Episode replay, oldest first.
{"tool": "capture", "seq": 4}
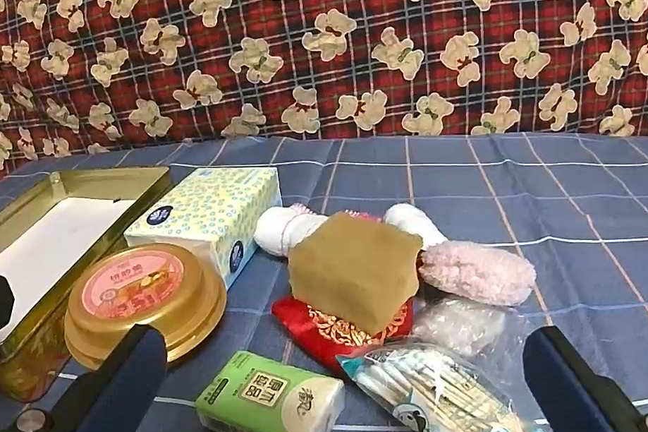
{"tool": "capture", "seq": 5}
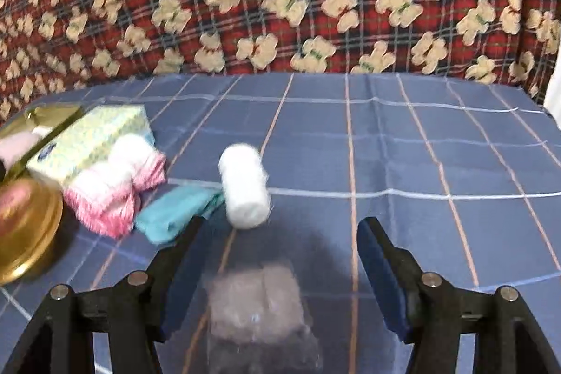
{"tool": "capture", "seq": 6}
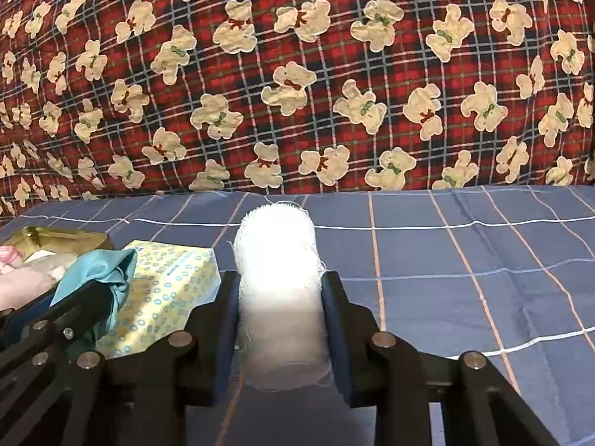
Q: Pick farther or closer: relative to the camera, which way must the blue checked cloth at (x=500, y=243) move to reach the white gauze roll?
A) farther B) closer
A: B
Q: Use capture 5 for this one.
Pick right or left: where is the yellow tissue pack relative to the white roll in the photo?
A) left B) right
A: A
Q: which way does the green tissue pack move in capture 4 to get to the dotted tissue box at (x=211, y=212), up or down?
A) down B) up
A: B
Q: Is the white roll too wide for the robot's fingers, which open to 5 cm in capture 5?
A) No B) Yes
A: A
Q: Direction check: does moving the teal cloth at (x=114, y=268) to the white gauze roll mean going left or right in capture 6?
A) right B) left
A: A
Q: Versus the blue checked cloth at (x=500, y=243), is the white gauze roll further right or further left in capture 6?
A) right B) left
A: B
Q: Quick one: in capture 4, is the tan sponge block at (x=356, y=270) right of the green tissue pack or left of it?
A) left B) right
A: B
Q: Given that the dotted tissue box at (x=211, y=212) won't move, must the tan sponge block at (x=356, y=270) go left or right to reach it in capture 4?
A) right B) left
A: B
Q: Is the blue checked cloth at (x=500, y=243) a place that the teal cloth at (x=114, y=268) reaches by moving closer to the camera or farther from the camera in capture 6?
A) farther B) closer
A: A
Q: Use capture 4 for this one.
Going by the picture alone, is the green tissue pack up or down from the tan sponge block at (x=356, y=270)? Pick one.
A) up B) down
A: B
